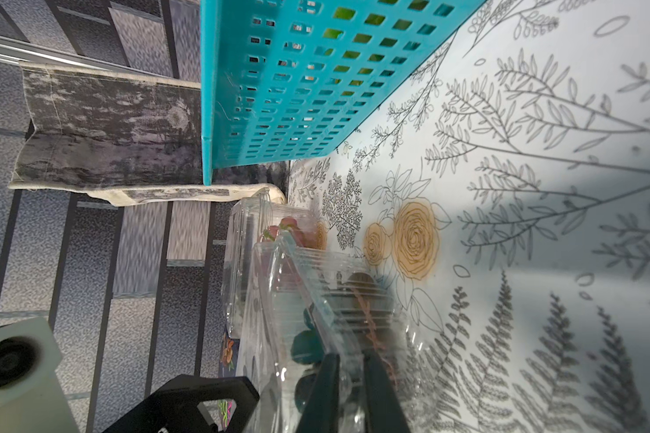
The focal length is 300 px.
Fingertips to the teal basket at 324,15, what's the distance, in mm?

117 millimeters.

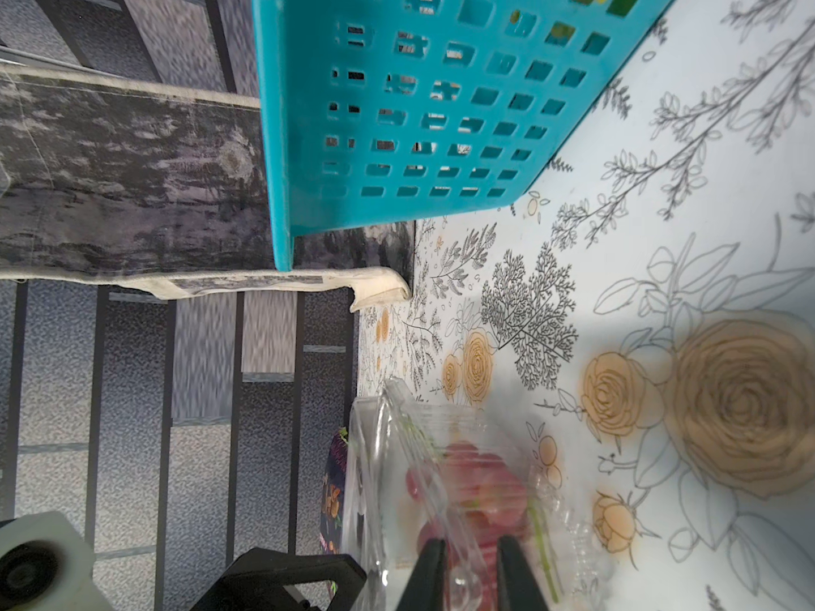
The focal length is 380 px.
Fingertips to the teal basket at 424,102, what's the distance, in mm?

119 millimeters.

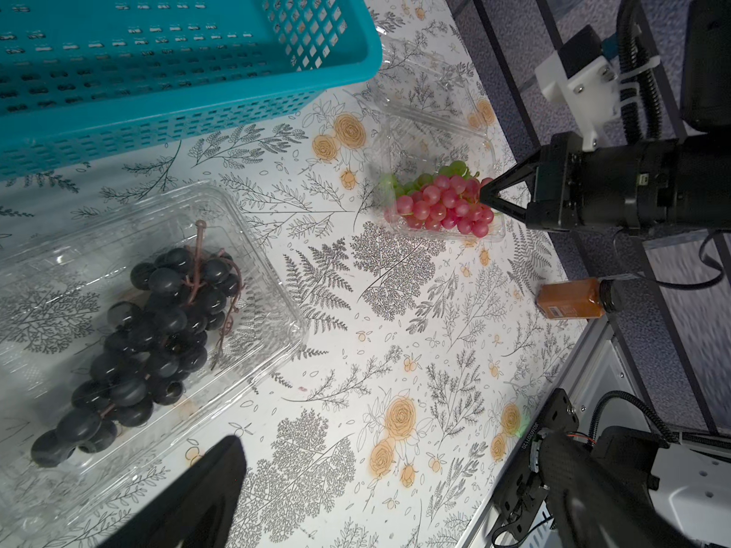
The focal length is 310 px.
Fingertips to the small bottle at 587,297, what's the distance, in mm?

431 millimeters.

